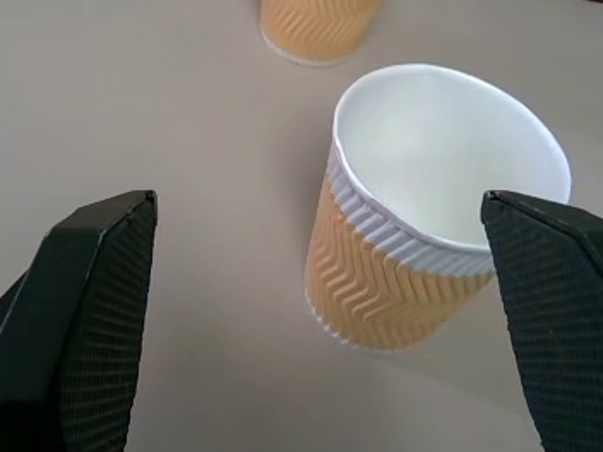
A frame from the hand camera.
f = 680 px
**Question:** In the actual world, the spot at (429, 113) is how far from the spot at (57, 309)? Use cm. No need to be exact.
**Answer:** ~17 cm.

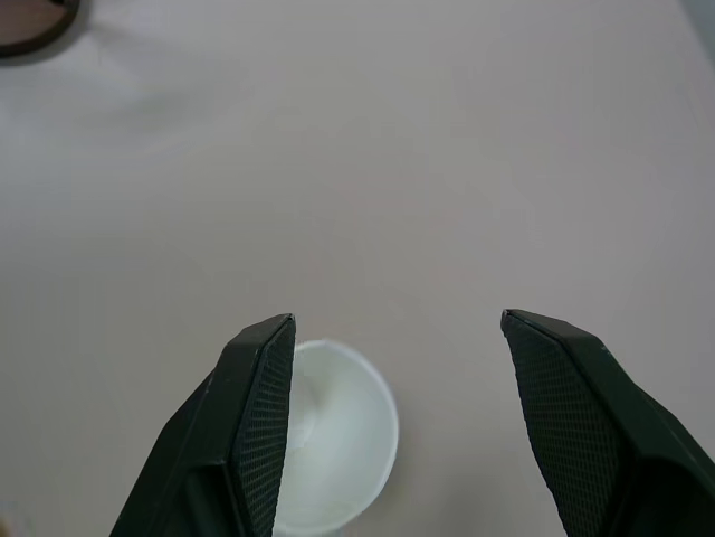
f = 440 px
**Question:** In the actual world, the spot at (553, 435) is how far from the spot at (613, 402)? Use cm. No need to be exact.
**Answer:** ~2 cm.

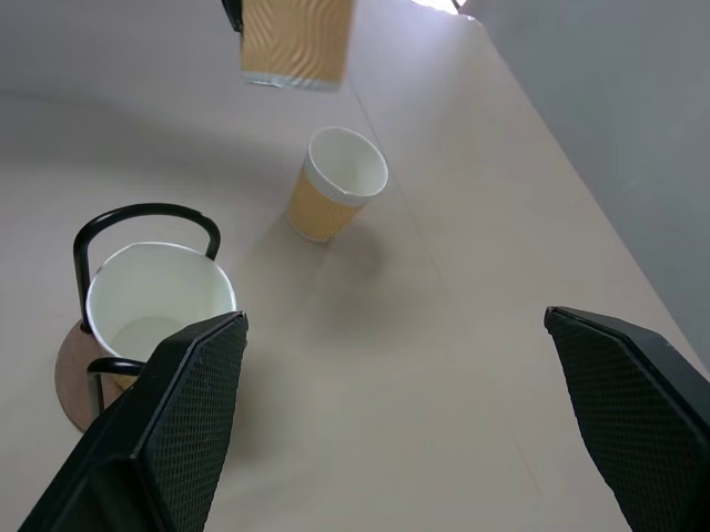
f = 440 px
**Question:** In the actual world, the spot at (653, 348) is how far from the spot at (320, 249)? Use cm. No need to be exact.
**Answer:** ~35 cm.

